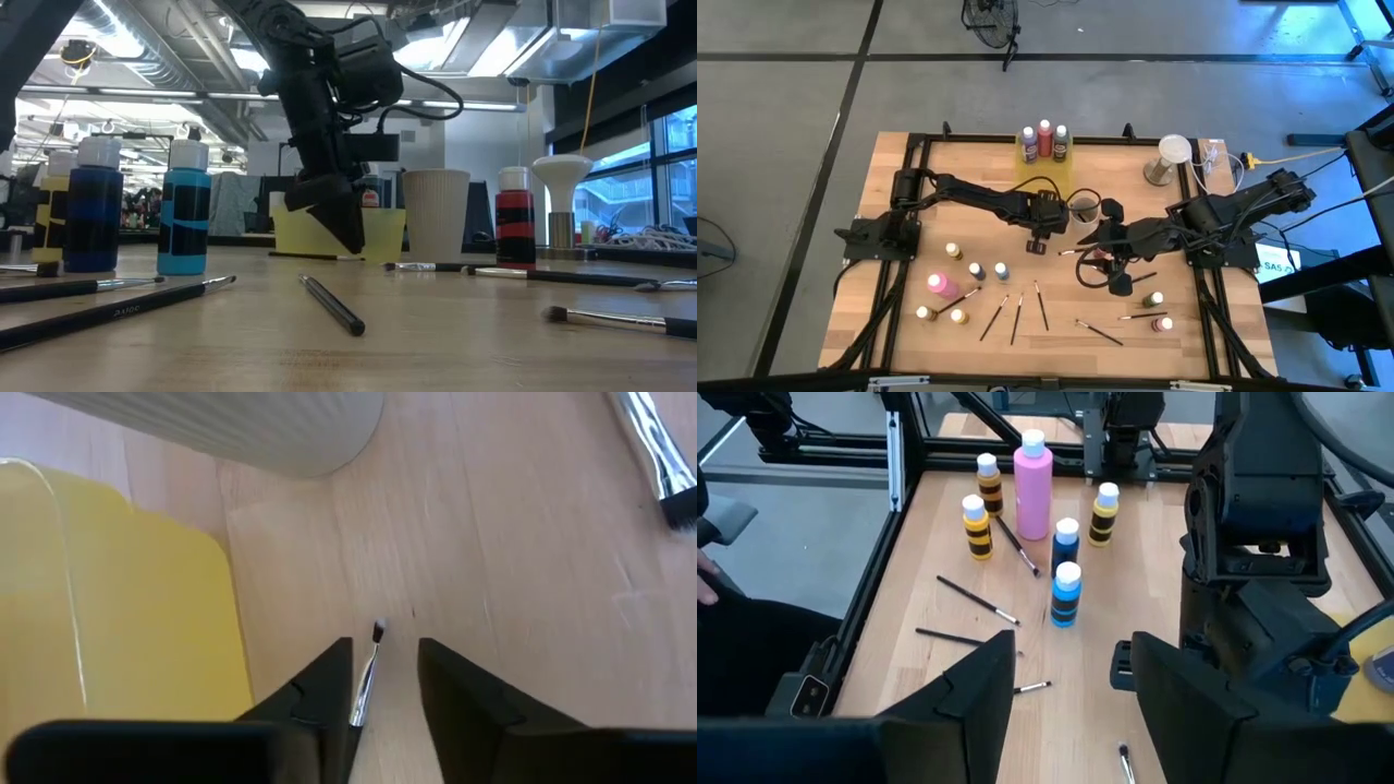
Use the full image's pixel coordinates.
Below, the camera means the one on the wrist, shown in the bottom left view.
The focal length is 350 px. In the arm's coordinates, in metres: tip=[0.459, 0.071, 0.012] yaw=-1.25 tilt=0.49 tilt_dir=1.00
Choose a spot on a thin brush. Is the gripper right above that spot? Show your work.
Thin brush: pixel (368, 678)
Going straight down, the gripper lands at: (394, 647)
Offset right in the image: about -0.009 m
Offset up in the image: about -0.012 m
Image right, in the arm's axes = (cos(yaw), sin(yaw)) = (cos(-1.25), sin(-1.25)) = (0.315, -0.949)
Image up, in the arm's axes = (-sin(yaw), cos(yaw)) = (0.949, 0.315)
Move = offset right * image right + offset up * image up = -0.009 * (0.315, -0.949) + (-0.012) * (0.949, 0.315) = (-0.014, 0.005) m
New position = tip + move = (0.459, 0.071) + (-0.014, 0.005) = (0.445, 0.076) m
Length of the move = sqrt((-0.014)^2 + 0.005^2) = 0.015 m
Lined up (within 0.02 m)? 0.015 < 0.02, so yes
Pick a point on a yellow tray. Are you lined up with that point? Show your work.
Yellow tray: pixel (132, 610)
Going straight down, the gripper lands at: (394, 647)
Offset right in the image: about -0.054 m
Offset up in the image: about 0.014 m
Image right, in the arm's axes = (cos(yaw), sin(yaw)) = (cos(-1.25), sin(-1.25)) = (0.315, -0.949)
Image up, in the arm's axes = (-sin(yaw), cos(yaw)) = (0.949, 0.315)
Move = offset right * image right + offset up * image up = -0.054 * (0.315, -0.949) + 0.014 * (0.949, 0.315) = (-0.004, 0.056) m
New position = tip + move = (0.459, 0.071) + (-0.004, 0.056) = (0.455, 0.127) m
Length of the move = sqrt((-0.004)^2 + 0.056^2) = 0.056 m
Lined up (within 0.02 m)? 0.056 >= 0.02, so no
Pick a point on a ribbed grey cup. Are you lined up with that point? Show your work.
Ribbed grey cup: pixel (241, 423)
Going straight down, the gripper lands at: (394, 647)
Offset right in the image: about -0.019 m
Offset up in the image: about 0.053 m
Image right, in the arm's axes = (cos(yaw), sin(yaw)) = (cos(-1.25), sin(-1.25)) = (0.315, -0.949)
Image up, in the arm's axes = (-sin(yaw), cos(yaw)) = (0.949, 0.315)
Move = offset right * image right + offset up * image up = -0.019 * (0.315, -0.949) + 0.053 * (0.949, 0.315) = (0.044, 0.035) m
New position = tip + move = (0.459, 0.071) + (0.044, 0.035) = (0.503, 0.106) m
Length of the move = sqrt(0.044^2 + 0.035^2) = 0.056 m
Lined up (within 0.02 m)? 0.056 >= 0.02, so no
